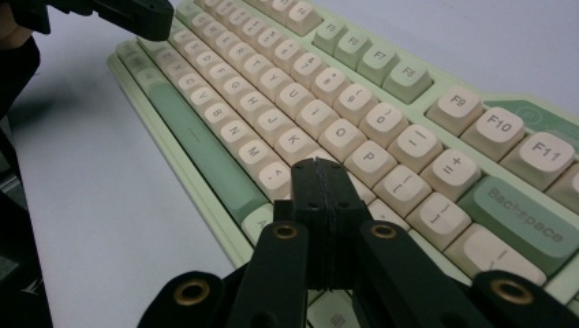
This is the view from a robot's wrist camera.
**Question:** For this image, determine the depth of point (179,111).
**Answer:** approximately 180 mm

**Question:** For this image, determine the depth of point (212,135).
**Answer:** approximately 166 mm

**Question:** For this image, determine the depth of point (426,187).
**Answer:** approximately 123 mm

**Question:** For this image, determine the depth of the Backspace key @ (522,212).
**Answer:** approximately 107 mm

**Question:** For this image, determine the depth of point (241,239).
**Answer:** approximately 134 mm

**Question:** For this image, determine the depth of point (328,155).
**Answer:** approximately 143 mm

